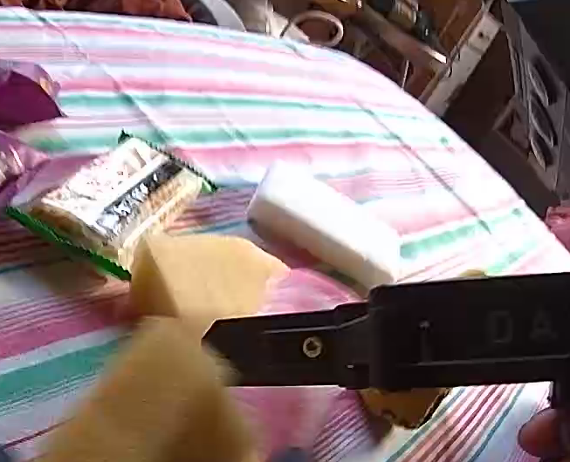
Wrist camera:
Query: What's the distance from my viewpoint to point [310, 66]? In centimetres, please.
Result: 64.1 centimeters.
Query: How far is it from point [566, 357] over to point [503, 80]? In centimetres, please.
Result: 271.7 centimeters.
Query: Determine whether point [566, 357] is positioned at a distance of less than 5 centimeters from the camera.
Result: No.
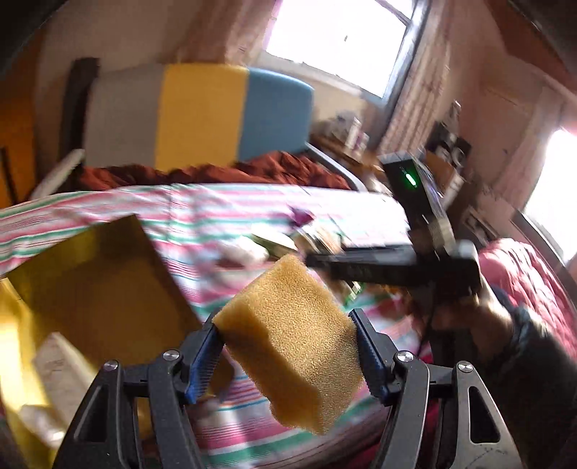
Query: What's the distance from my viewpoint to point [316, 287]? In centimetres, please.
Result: 10.8 centimeters.
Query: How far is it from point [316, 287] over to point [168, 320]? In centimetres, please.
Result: 21.1 centimeters.
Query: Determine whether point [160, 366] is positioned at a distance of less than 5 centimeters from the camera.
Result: No.
